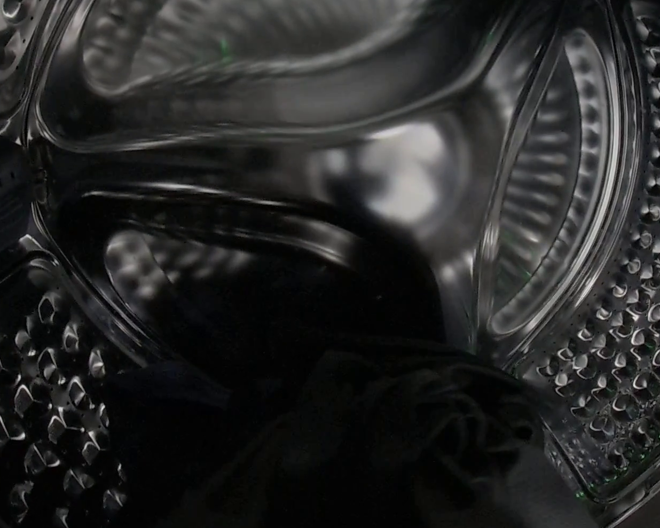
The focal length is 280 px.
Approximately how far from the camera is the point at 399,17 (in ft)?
0.358

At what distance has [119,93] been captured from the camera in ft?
0.402

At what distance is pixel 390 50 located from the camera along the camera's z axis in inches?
4.65

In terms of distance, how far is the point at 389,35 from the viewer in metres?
0.113
